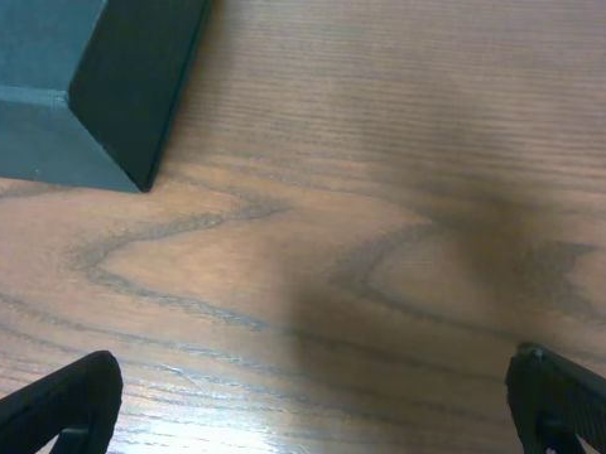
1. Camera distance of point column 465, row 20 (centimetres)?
26.5 cm
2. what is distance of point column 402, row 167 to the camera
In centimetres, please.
22.7 cm
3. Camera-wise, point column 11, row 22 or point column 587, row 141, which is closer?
point column 11, row 22
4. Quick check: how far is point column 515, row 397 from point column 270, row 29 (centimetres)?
25.5 cm
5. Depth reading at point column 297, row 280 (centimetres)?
20.5 cm
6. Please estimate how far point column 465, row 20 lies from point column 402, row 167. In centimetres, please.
12.1 cm
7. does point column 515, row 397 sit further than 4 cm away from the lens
yes
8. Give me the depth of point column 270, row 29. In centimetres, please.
26.8 cm
